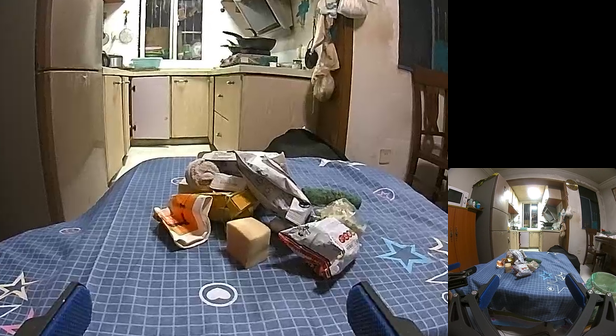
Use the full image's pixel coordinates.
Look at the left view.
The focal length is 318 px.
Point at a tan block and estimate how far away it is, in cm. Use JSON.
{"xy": [248, 241], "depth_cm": 34.1}
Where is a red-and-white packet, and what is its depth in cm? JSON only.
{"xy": [320, 245], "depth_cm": 31.6}
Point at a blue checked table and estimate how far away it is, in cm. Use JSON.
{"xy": [168, 328], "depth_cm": 24.7}
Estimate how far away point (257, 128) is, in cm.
191.0
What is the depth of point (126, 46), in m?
3.265
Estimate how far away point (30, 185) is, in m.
0.883
